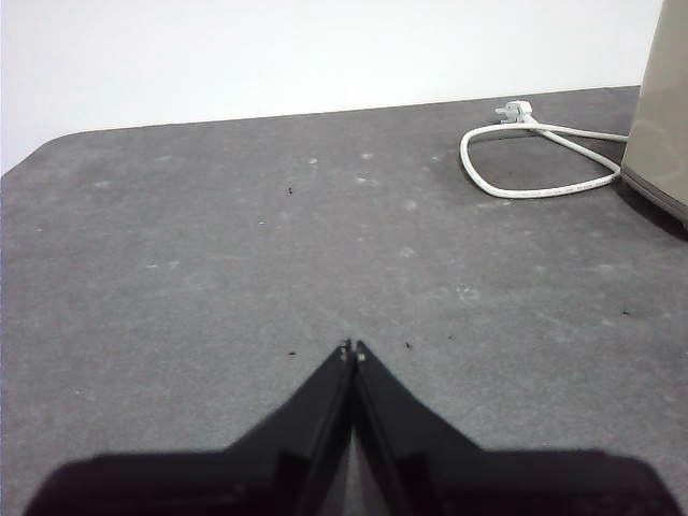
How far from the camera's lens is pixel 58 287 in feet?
1.254

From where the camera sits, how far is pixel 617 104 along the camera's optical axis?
0.706 metres

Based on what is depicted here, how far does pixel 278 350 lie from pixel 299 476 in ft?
0.818

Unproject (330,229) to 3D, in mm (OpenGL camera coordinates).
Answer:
(-19, 26, -440)

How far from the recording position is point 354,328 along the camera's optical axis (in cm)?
32.5

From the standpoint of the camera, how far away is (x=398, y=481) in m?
0.071

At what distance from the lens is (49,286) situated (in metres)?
0.384

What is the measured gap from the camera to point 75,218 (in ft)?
1.577

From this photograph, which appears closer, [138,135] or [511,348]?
[511,348]

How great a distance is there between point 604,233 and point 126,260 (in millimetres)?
400

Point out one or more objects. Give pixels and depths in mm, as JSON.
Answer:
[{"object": "toaster", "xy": [667, 108], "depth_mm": 388}]

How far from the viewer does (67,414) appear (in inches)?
10.89

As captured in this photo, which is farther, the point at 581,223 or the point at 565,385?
the point at 581,223

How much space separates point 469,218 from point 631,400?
215 mm

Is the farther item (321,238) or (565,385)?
(321,238)

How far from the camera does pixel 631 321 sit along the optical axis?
1.038 feet

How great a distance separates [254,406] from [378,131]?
46.9 centimetres

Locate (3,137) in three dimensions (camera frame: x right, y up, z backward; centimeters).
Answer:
(-50.1, 17.5, -70.3)
